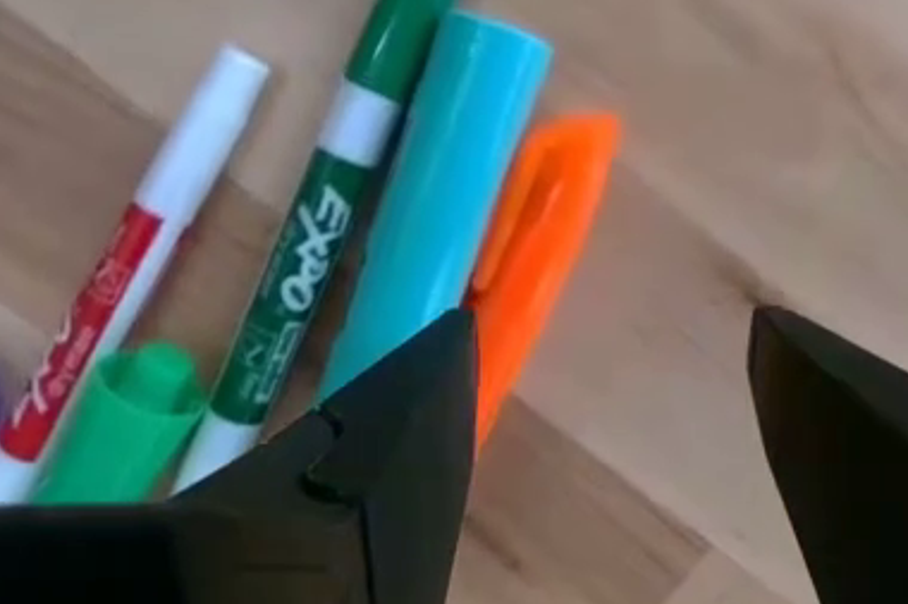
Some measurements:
Robot, how far forward along the gripper's axis is the orange marker from your fingertips? No need to be exact.
2 centimeters
Robot, how far forward along the gripper's axis is the markers from your fingertips? No need to be exact.
2 centimeters
In the wrist image, what vertical offset does the markers have from the end effector's pointing axis? No need to be exact.
2 centimeters up
Is the orange marker located on the left relative to the gripper in this image?
yes
